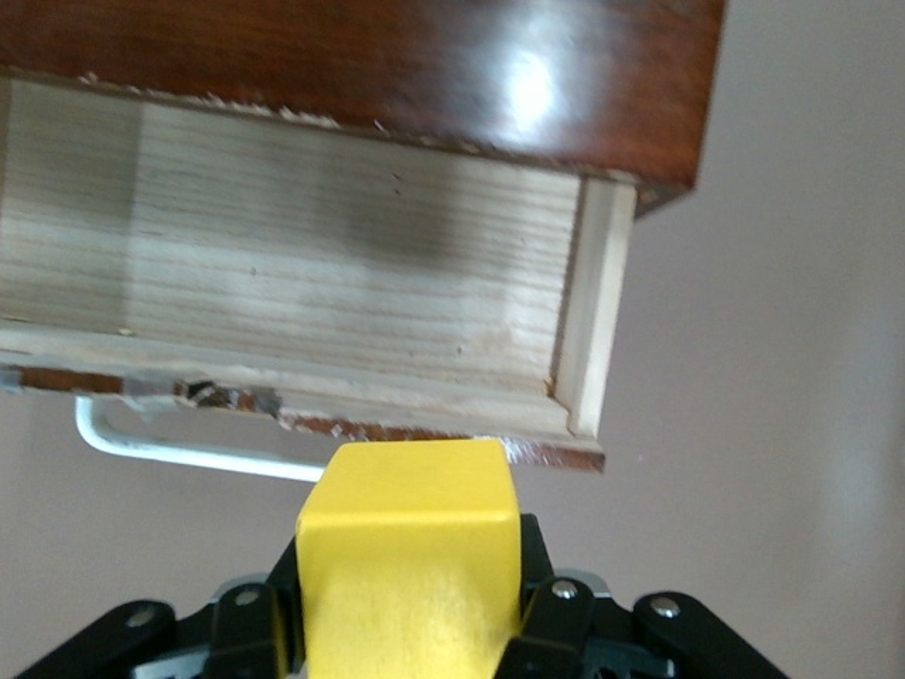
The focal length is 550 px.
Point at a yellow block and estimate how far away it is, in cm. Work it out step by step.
Position in the image: (410, 536)
Edge pixels: (299, 559), (519, 559)
Size in the image = 519 - 299 = 220 px
Real size ~ 4.9 cm
Distance from the camera = focal length * real size / size in the image = 550 * 4.9 / 220 = 12.2 cm
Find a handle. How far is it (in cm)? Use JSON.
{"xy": [92, 423], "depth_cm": 25.8}
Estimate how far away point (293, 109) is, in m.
0.203
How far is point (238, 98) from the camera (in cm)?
20.2
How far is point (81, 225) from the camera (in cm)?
28.7
